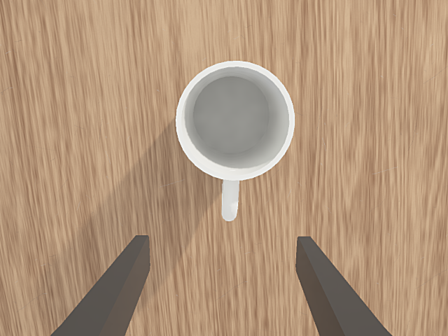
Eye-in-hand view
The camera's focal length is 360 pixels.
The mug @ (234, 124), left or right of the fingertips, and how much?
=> Right: 0.9 cm
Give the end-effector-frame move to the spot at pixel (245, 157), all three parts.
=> Right: 1.6 cm / up: 1.4 cm / forward: 12.1 cm
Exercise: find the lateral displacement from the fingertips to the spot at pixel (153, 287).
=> Left: 6.2 cm
